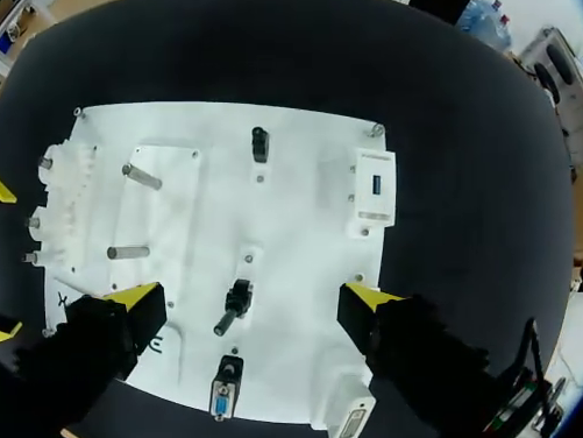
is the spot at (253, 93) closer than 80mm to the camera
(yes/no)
No
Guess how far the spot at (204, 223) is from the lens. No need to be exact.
165mm
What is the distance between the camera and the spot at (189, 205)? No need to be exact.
162mm
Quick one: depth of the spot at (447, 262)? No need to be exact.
181mm
